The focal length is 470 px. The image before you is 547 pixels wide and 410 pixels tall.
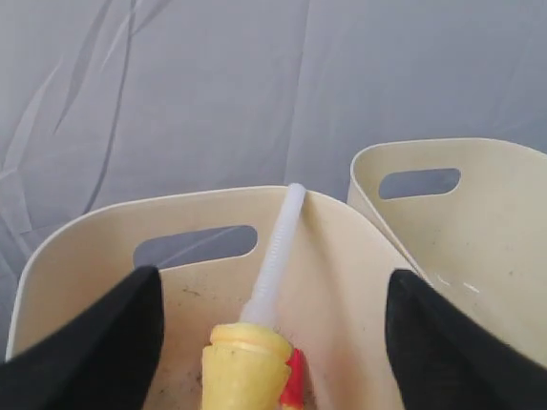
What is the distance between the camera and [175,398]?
0.321 meters

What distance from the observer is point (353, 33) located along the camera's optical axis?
1.334 feet

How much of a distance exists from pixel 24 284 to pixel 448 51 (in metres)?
0.418

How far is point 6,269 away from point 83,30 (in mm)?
259

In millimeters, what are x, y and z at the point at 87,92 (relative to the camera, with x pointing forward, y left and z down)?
(364, 145, -88)

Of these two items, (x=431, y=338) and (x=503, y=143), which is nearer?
(x=431, y=338)

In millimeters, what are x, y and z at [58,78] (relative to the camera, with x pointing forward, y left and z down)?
(351, 162, -95)

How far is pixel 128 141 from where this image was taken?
1.325 feet

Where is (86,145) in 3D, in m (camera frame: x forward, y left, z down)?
(0.395, 0.157, -0.050)

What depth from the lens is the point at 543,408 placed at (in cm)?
6.5

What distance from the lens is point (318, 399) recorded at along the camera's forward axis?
32.8cm

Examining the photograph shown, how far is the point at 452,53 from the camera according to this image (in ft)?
1.506

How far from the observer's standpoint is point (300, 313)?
32.8cm

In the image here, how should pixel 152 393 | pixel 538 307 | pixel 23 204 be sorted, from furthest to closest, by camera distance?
pixel 23 204, pixel 538 307, pixel 152 393

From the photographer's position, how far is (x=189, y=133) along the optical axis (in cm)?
41.7

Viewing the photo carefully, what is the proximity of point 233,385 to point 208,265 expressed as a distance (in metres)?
0.114

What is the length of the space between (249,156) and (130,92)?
13.1 centimetres

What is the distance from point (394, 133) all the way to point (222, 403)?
0.374 m

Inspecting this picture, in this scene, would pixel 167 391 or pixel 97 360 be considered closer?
pixel 97 360

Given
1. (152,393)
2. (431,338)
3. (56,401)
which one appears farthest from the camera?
(152,393)

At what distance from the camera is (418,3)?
0.409m

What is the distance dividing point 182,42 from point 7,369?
325 mm

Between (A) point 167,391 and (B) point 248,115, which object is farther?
(B) point 248,115
